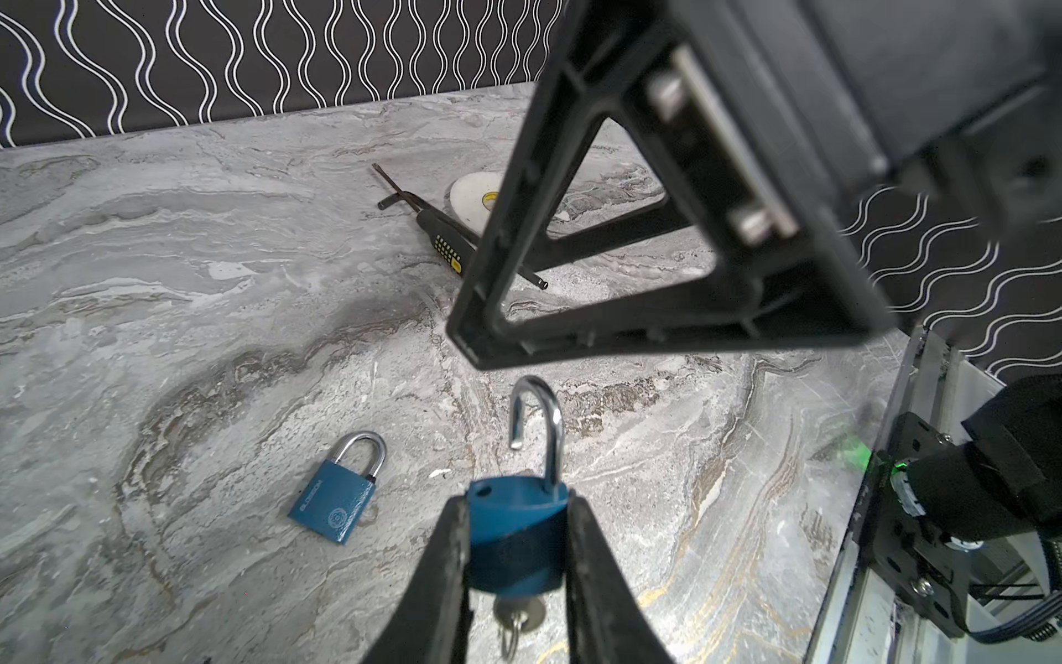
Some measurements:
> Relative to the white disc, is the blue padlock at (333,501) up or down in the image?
Down
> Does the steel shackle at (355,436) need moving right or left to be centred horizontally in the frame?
Right
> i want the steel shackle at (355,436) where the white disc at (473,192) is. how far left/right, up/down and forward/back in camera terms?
Right 5.8cm, up 21.8cm and forward 19.4cm
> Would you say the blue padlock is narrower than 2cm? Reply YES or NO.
NO
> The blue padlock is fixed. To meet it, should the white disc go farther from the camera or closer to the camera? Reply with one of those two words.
Closer
